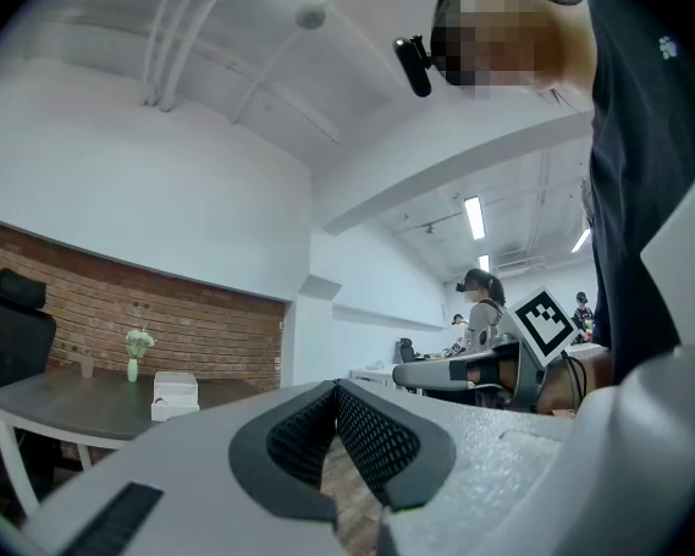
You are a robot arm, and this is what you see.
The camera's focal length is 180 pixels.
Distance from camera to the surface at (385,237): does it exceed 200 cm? yes
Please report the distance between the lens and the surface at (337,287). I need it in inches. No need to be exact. 70
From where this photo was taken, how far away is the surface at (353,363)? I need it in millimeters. 2154
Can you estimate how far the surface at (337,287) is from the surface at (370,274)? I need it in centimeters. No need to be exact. 98
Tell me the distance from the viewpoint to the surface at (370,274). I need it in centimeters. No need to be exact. 264
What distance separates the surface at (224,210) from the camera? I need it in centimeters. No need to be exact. 126
